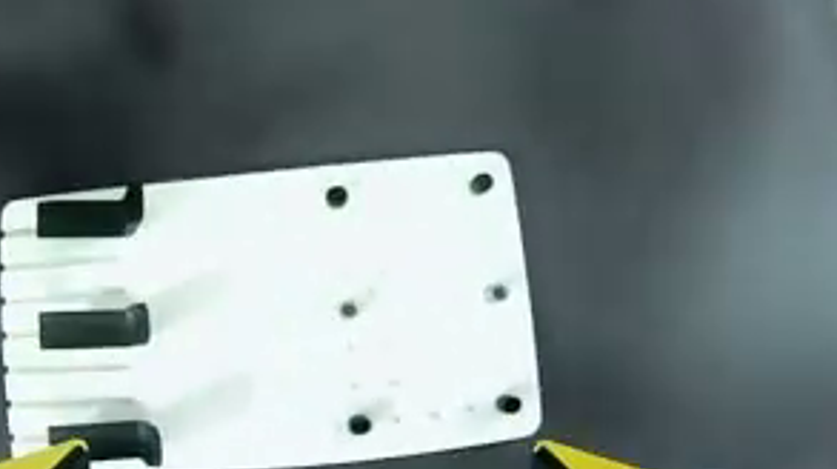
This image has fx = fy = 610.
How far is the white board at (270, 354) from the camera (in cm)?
32.8
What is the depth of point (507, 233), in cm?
32.5
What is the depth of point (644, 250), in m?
0.331
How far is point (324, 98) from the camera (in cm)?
34.4
